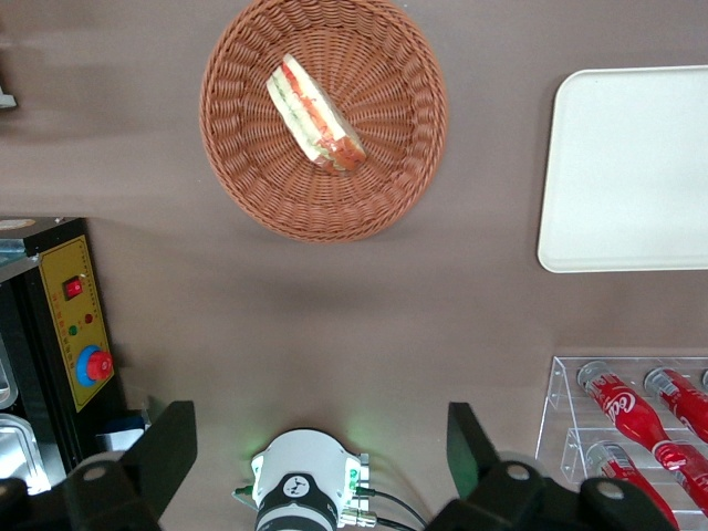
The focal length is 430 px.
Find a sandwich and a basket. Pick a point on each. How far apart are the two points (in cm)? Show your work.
Sandwich: pixel (316, 110), depth ≈ 45.5 cm
Basket: pixel (254, 189), depth ≈ 55.7 cm
Offset in the image plane ≈ 11.1 cm
Depth offset = 55.7 − 45.5 = 10.2 cm
Straight-line distance = √(offset in the image plane² + depth offset²) = √(11.1² + 10.2²) = 15.1 cm
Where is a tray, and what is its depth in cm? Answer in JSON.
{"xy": [632, 166], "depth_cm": 56.7}
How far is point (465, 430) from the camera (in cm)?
12.5
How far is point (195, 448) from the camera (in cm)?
15.2
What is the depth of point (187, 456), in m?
0.140
